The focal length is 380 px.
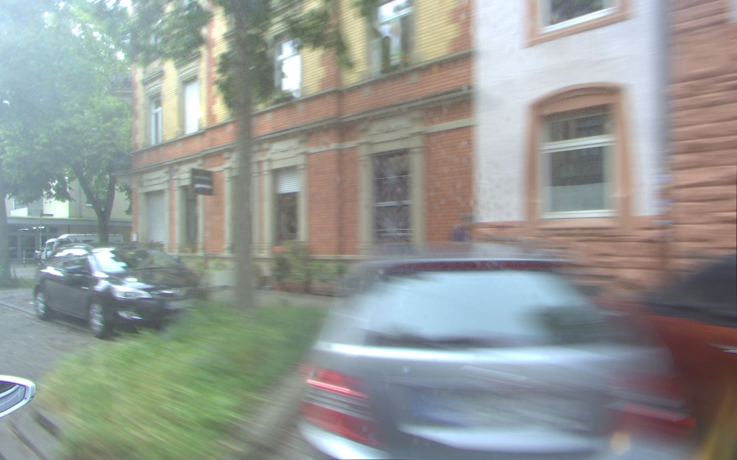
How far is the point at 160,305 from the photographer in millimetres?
5966

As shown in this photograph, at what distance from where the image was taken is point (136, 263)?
8.09 metres

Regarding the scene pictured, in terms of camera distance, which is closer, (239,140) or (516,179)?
(239,140)

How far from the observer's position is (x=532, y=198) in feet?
23.5

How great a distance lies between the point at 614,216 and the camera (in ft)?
21.6

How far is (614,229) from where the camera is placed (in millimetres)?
6368

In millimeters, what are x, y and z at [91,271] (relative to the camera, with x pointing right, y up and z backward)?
(-4700, -554, -6376)

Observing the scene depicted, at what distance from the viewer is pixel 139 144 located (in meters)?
16.0

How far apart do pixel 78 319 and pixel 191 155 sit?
7.48 m

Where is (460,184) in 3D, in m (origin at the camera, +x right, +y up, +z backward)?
(1.92, 1.07, -7.92)

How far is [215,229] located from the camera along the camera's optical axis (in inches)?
495

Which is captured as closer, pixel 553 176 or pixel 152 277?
pixel 152 277

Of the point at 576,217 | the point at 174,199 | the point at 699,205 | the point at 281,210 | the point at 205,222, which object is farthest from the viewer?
the point at 174,199

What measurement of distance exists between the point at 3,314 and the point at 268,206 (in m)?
6.19

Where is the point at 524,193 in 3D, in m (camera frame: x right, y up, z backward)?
(2.97, 0.79, -7.20)

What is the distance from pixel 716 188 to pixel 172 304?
8.45 meters

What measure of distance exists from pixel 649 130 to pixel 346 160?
6247 mm

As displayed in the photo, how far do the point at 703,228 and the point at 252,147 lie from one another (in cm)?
658

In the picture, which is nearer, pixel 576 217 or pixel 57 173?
pixel 576 217

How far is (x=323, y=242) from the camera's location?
9911mm

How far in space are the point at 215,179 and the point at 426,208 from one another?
7.80 m

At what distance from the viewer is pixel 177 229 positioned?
46.5ft

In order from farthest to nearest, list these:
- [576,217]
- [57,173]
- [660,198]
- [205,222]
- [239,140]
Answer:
[57,173] > [205,222] > [576,217] > [660,198] > [239,140]
